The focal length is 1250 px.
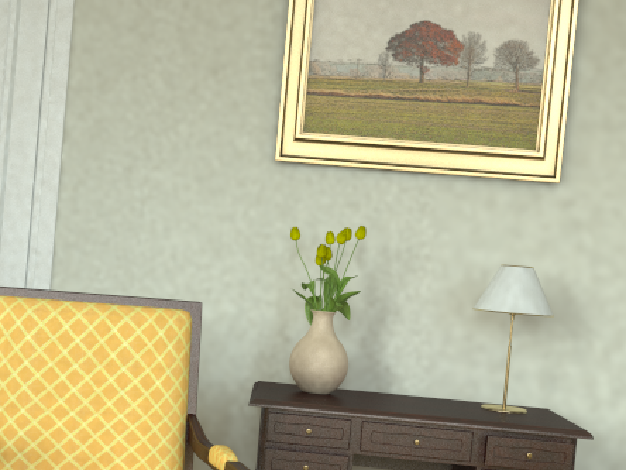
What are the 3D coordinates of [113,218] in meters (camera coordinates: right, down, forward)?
(-0.79, -0.07, 4.92)

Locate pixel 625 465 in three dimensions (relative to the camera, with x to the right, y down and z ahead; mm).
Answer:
(1189, 885, 4947)

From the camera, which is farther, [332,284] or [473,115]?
[473,115]

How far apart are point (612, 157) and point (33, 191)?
2.26m

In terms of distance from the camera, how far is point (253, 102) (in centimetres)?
494

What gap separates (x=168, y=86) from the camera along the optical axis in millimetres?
4937

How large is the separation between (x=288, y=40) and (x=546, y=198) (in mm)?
1164

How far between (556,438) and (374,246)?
1137 mm

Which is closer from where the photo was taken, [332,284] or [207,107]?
[332,284]

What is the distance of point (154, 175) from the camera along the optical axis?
4.93 m

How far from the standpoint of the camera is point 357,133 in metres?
4.94

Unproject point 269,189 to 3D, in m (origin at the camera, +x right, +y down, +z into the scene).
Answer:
(-0.17, -0.18, 4.94)

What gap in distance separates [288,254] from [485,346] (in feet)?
2.76

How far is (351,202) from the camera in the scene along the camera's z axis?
4.95 meters

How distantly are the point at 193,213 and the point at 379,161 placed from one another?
75cm

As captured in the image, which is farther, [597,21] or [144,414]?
[597,21]

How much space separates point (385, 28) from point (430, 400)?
4.72ft

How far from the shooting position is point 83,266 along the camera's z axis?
4.91 meters

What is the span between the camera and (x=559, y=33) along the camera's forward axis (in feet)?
16.2

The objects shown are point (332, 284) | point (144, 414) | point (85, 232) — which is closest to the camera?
point (144, 414)

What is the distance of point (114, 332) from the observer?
137 inches

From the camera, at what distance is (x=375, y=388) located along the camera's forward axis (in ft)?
16.2

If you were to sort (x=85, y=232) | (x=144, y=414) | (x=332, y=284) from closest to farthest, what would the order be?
(x=144, y=414) → (x=332, y=284) → (x=85, y=232)
